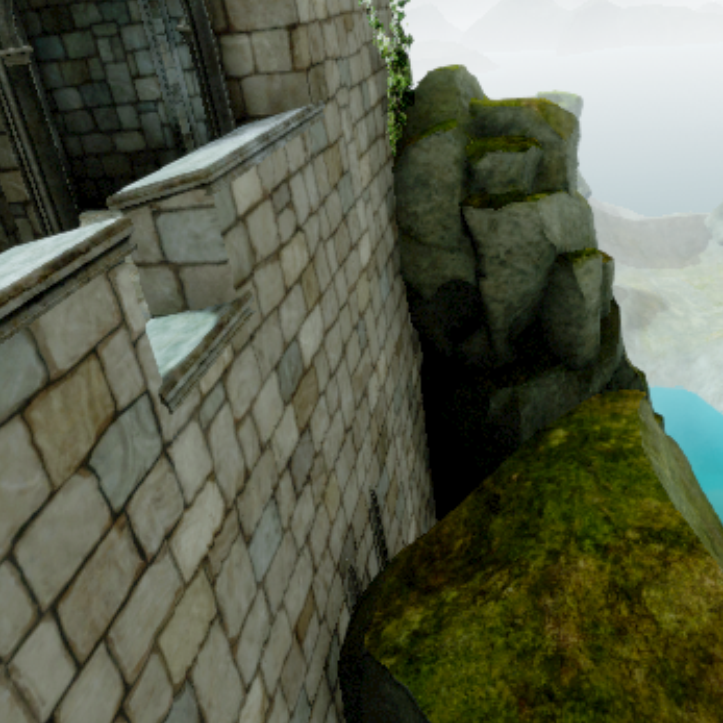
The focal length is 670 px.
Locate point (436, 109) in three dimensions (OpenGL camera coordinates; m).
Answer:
(0.97, 3.28, -8.20)

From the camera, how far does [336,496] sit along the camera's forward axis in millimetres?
6029

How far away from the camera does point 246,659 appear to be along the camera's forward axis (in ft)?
14.3

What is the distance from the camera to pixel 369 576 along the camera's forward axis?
7016 mm

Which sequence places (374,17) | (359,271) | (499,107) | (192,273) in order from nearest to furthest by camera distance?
(192,273), (359,271), (374,17), (499,107)

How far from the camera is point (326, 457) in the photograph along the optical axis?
5746 millimetres

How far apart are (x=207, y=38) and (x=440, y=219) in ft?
12.4

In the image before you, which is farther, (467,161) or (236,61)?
(467,161)

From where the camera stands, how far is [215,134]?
6120 millimetres

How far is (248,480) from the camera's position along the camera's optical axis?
4373 millimetres

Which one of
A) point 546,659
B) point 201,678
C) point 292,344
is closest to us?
point 201,678

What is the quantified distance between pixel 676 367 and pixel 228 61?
239 feet

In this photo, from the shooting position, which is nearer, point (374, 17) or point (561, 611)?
point (561, 611)

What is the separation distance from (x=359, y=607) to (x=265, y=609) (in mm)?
1912

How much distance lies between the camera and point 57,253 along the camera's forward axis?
273 centimetres

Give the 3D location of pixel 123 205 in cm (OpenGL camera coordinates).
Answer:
(-139, 94, -398)

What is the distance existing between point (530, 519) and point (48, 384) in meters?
3.91

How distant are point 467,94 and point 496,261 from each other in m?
2.24

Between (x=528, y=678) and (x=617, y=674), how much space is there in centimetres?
55

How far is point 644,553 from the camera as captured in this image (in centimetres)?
478

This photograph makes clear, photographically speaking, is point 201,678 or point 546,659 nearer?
point 201,678

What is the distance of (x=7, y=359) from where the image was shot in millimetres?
2494

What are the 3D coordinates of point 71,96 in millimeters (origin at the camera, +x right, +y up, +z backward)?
(-4257, 3951, -9787)
